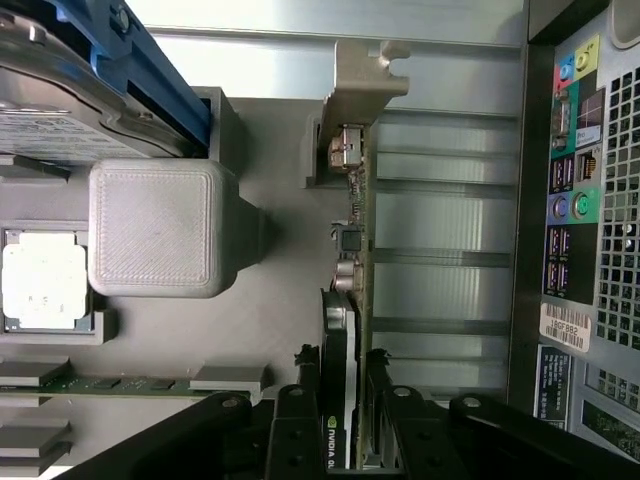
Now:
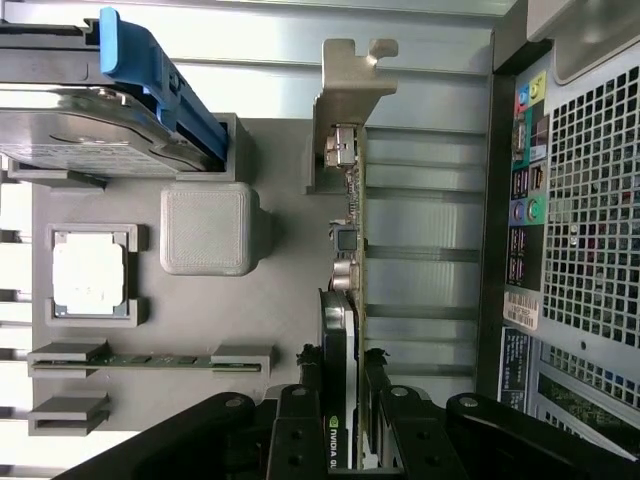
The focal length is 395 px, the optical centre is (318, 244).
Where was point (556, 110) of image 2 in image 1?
[615, 81]
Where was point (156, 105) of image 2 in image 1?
[90, 49]
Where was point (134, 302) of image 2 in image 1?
[100, 315]
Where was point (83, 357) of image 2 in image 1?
[36, 382]
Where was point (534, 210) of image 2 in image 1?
[582, 206]
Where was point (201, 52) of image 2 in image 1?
[182, 19]
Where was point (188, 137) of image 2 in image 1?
[152, 108]
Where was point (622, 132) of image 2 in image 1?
out of view
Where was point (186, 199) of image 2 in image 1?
[125, 181]
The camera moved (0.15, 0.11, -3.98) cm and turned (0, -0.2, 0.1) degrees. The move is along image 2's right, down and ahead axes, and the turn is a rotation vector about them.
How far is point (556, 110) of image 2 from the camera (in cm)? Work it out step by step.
In image 1: (615, 81)
Lens distortion: small
With the camera's turn undone = (615, 81) rotated by (0, 0.2, -0.1) degrees = (617, 80)
Disparity in x = 617 - 556 = 61 px
Pixels from centre = 617 - 318 = 299 px
Depth = (focal length × move right - pixels from centre × move ahead) / disparity = (395 × 0.15 - 299 × (-3.98)) / 61 = (59.25 - (-1190.02)) / 61 = 1249.27 / 61 = 20.5 cm
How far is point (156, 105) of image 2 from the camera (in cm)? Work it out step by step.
In image 1: (90, 49)
Lens distortion: small
With the camera's turn undone = (90, 49) rotated by (0, 0.2, -0.1) degrees = (91, 50)
Disparity in x = 91 - 156 = -65 px
Pixels from centre = 91 - 318 = -227 px
Depth = (focal length × move right - pixels from centre × move ahead) / disparity = (395 × 0.15 - (-227) × (-3.98)) / (-65) = (59.25 - 903.46) / (-65) = -844.21 / (-65) = 13.0 cm
